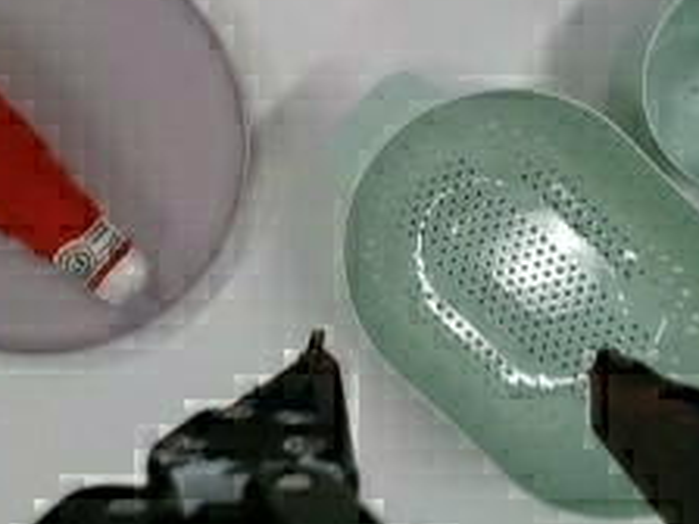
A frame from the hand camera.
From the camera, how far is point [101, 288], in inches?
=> around 21.0 inches
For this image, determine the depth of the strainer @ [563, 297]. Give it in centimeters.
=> around 56.8 centimeters
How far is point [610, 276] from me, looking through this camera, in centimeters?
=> around 56.4 centimeters
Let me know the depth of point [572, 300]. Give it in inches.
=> around 22.4 inches
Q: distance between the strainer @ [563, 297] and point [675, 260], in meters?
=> around 0.064 meters
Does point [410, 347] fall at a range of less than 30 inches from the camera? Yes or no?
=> yes
